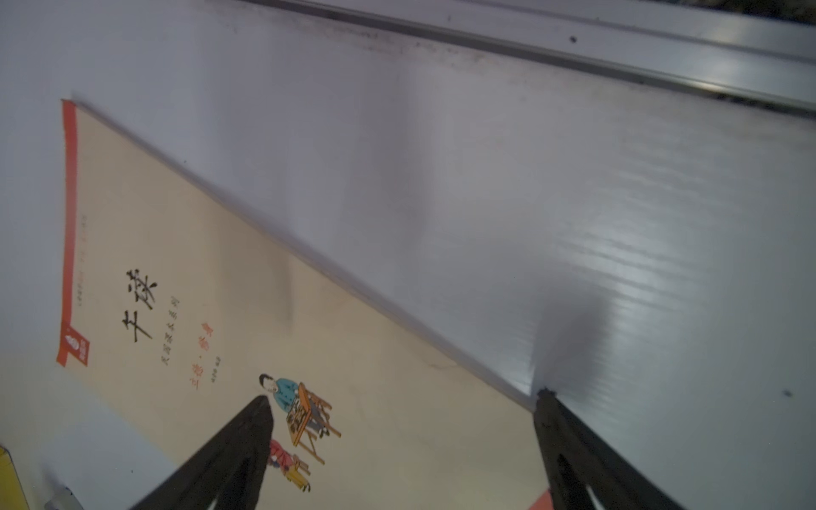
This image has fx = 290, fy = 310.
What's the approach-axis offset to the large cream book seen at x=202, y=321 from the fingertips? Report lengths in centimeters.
4.8
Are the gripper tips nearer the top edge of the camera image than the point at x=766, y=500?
yes
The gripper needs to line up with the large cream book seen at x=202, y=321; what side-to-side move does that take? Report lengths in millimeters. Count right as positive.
-99
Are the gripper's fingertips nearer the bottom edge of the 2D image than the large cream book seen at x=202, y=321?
yes
